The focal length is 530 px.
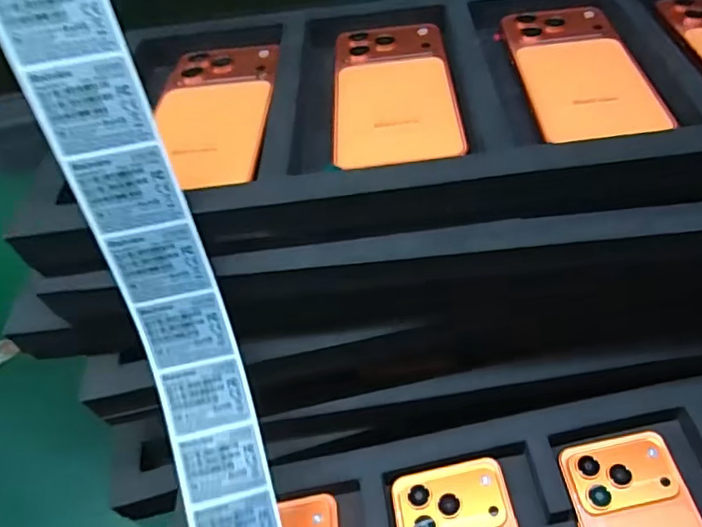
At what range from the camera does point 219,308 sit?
0.291 m

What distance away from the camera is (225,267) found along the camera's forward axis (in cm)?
28.6

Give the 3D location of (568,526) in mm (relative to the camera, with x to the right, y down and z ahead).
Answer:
(140, 170, 316)

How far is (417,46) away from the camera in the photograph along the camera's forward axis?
37.8 cm

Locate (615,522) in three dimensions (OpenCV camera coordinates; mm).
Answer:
(168, 165, 307)

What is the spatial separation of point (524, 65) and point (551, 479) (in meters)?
0.272

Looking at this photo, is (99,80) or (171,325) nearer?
(99,80)

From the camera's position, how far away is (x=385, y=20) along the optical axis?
0.402 m

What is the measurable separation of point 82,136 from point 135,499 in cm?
25.0

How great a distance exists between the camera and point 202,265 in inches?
11.19

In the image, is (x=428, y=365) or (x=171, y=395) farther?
(x=428, y=365)

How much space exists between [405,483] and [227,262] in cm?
19.1

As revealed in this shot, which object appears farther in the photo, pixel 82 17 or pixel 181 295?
pixel 181 295

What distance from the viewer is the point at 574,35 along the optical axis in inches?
13.93

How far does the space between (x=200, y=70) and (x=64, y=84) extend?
15.9 centimetres

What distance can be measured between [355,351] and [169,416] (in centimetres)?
11.3

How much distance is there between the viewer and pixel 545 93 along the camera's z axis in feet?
1.038

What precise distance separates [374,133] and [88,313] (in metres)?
0.189

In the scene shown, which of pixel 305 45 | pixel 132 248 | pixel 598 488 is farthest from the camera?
pixel 305 45

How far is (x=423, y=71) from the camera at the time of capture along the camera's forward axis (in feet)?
1.167

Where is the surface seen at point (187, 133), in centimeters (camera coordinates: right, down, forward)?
(-9.3, -7.6, 34.8)

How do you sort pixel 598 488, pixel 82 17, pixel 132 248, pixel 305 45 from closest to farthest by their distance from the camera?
pixel 82 17, pixel 132 248, pixel 598 488, pixel 305 45

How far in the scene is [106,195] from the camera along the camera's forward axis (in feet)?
0.887
